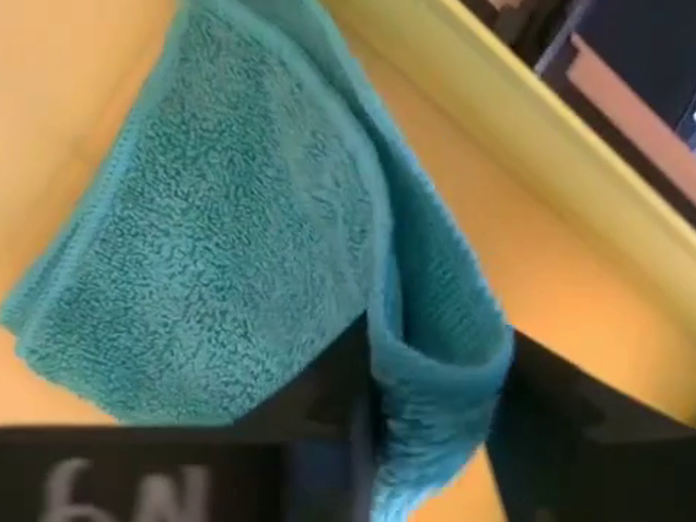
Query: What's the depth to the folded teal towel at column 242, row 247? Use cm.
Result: 15.2 cm
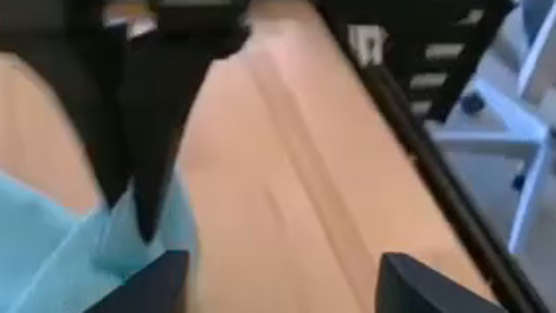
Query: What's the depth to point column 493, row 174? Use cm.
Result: 172.0 cm
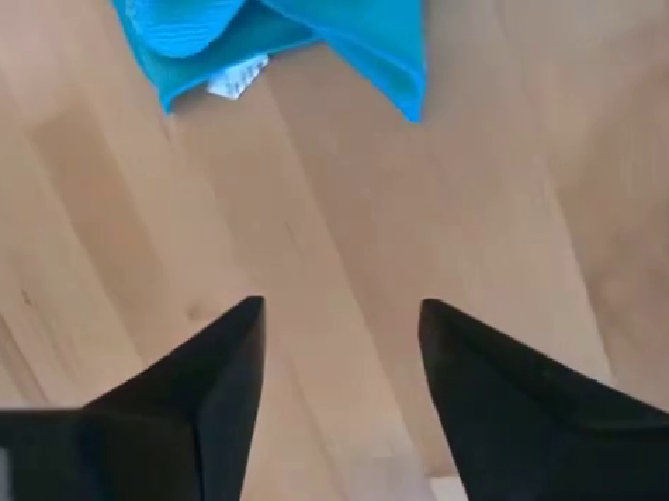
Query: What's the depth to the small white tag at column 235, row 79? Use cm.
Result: 19.7 cm
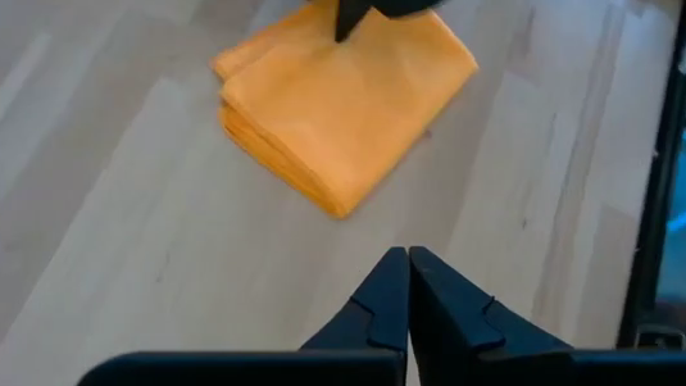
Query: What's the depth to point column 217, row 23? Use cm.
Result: 36.8 cm
